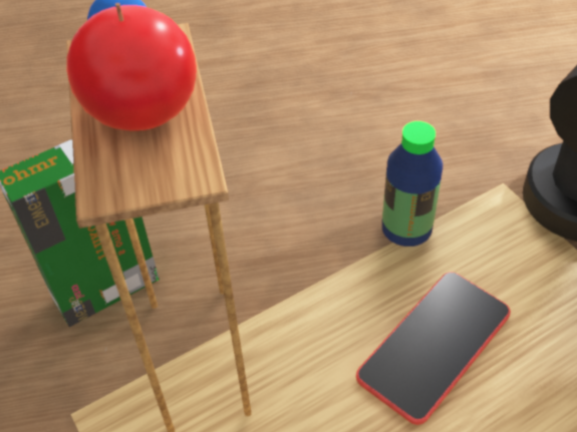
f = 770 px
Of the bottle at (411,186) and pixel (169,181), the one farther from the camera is the bottle at (411,186).
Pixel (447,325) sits 70.6 cm from the camera.
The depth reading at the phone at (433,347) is 69.1 cm.
